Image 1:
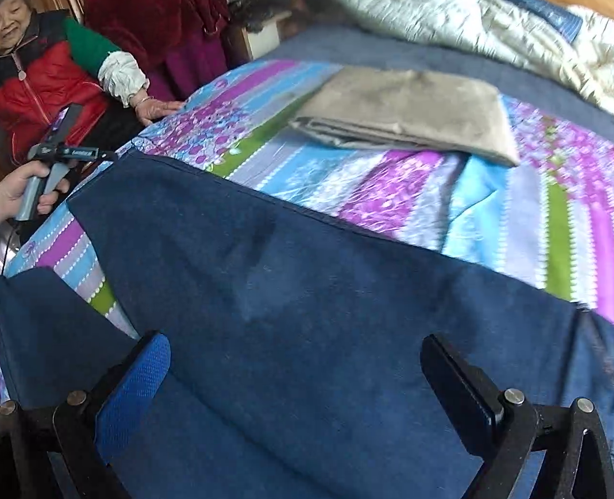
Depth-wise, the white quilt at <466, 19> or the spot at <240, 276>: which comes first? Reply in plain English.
The nearer one is the spot at <240, 276>.
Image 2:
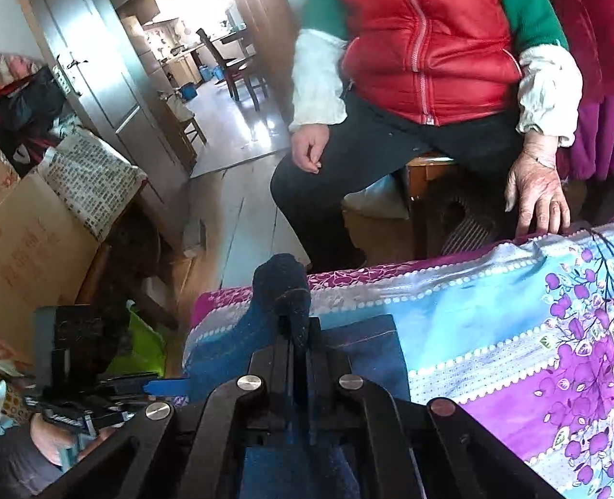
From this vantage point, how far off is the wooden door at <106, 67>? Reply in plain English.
About 1.008 meters from the camera.
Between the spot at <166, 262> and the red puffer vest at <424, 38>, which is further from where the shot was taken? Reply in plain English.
Looks like the spot at <166, 262>.
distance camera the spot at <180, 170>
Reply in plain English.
Roughly 1.728 meters.
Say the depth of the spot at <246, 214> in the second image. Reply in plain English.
Somewhere near 1.489 meters.
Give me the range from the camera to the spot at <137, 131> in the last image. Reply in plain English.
The camera is 1.262 meters from the spot at <137, 131> in the last image.
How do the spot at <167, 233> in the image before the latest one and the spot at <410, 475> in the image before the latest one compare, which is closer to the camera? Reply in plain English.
Looks like the spot at <410, 475> in the image before the latest one.
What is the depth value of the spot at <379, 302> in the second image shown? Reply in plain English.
Somewhere near 0.269 meters.
